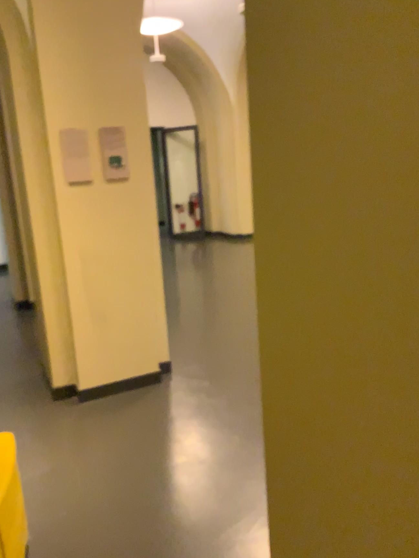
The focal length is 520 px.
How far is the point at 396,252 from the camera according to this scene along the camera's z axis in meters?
0.47

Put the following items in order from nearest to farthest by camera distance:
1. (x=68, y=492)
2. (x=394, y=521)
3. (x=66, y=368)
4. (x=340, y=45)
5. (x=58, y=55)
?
(x=340, y=45) < (x=394, y=521) < (x=68, y=492) < (x=58, y=55) < (x=66, y=368)

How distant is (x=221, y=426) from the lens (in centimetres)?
294

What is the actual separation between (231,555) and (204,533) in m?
0.17

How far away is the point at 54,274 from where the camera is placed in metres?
3.29

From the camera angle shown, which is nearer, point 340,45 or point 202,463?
point 340,45

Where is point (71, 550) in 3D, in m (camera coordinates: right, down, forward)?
(-0.54, 1.07, 2.07)

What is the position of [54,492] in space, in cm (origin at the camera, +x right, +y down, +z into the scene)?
(-73, 100, 245)

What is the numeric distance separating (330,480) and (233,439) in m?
2.27

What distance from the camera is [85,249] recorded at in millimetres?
3251

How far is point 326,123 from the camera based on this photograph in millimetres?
529

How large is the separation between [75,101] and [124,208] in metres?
0.69

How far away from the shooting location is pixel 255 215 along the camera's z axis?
0.68 meters

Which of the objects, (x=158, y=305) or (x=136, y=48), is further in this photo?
(x=158, y=305)

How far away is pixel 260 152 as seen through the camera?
2.16 feet

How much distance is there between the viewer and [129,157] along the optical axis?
10.6 ft

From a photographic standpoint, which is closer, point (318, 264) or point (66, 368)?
point (318, 264)

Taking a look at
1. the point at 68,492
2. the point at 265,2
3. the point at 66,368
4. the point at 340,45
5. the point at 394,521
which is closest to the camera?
the point at 340,45

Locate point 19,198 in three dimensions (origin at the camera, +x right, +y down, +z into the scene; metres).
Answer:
(-1.19, -0.51, 3.29)

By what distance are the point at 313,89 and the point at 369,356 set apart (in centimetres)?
28

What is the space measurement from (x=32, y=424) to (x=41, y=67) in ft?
6.84

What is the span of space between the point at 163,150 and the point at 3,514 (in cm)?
244

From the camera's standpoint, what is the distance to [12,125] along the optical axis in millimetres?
3175
